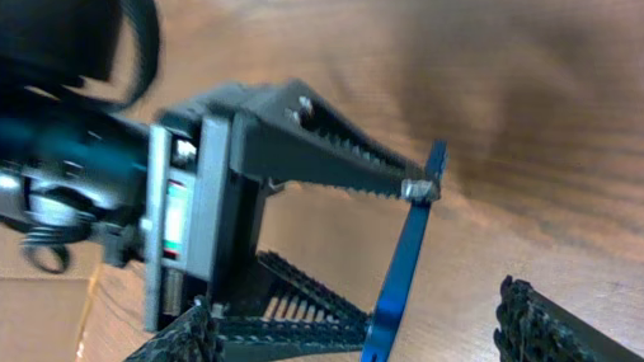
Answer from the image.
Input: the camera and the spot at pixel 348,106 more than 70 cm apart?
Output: no
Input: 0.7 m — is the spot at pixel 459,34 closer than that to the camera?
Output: yes
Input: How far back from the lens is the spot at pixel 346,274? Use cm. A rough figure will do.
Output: 38 cm
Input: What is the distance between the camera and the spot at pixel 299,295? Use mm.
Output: 214 mm
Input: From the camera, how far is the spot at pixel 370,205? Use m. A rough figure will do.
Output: 0.37 m
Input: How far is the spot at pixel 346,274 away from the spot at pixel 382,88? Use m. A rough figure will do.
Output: 0.18 m
